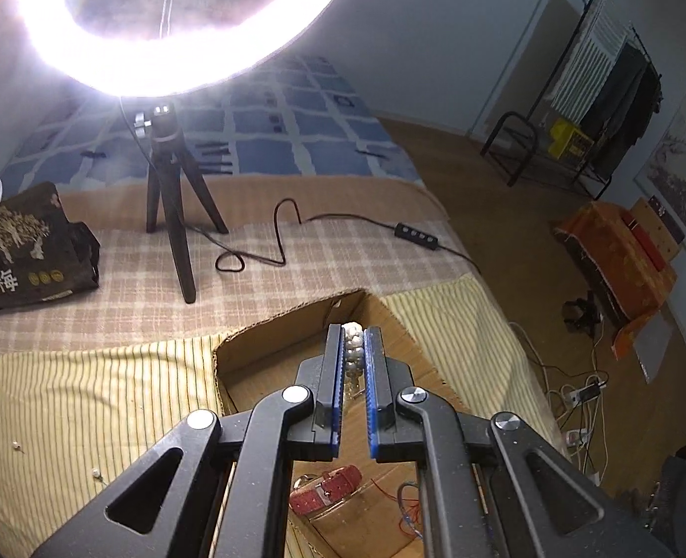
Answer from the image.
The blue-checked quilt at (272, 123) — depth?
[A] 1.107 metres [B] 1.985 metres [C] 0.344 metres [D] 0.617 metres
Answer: D
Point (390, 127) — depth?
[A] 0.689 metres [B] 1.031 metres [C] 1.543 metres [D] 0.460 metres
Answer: C
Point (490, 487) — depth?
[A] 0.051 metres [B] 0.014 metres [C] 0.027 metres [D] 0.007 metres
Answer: A
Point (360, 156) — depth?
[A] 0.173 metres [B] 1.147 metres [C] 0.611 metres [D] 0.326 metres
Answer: C
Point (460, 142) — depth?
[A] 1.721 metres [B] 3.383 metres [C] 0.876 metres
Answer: A
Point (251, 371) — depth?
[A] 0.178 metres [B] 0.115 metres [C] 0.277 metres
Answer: C
